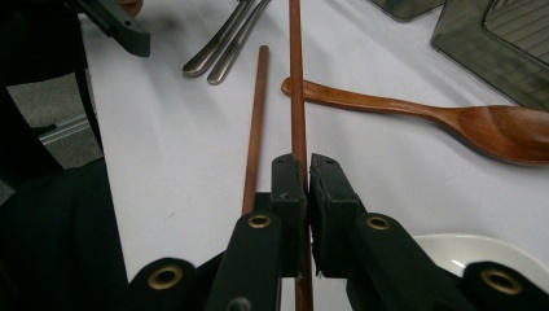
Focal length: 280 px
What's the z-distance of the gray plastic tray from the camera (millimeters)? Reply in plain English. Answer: Approximately 173 mm.
